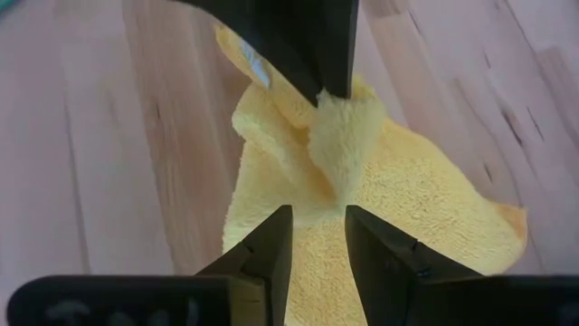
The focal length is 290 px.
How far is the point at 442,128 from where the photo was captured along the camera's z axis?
0.696 feet

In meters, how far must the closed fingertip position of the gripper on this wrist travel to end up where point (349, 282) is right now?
0.088

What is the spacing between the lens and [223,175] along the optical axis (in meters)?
0.186

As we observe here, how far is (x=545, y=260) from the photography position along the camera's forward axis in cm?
19.6

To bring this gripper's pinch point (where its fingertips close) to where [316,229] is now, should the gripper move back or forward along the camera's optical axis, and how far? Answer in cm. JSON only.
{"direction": "forward", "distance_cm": 7.2}

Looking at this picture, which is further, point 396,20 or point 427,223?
point 396,20

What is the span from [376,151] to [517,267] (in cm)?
12.2

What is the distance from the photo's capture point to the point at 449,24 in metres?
0.236

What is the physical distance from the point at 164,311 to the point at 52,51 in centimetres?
23.2

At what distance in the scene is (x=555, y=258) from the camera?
0.648 ft

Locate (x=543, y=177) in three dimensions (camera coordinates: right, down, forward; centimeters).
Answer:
(18.4, 0.9, 21.2)

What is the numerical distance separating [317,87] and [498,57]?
21.2cm

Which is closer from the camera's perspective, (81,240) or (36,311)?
(36,311)

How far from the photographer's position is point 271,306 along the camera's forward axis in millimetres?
63

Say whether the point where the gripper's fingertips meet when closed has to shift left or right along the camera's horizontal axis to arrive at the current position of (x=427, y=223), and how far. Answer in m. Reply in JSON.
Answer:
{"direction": "right", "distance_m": 0.075}

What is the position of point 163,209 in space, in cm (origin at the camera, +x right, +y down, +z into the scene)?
(-7.7, 2.7, 17.7)

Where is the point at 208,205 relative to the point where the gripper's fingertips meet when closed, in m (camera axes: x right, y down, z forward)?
(-0.061, 0.007, 0.072)

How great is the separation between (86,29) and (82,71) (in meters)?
0.033

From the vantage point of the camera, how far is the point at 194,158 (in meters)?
0.187

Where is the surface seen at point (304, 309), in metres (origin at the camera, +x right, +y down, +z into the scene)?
(0.008, 0.083, 0.169)

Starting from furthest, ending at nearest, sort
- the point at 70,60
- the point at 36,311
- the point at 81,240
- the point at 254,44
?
the point at 70,60 > the point at 81,240 > the point at 254,44 > the point at 36,311

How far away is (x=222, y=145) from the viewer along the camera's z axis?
191mm

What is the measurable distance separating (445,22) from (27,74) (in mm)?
304

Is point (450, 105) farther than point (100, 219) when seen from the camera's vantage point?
Yes

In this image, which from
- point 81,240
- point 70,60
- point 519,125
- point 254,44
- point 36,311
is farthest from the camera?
point 519,125

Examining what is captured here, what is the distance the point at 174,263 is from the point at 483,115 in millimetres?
237

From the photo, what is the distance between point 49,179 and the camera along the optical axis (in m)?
0.174
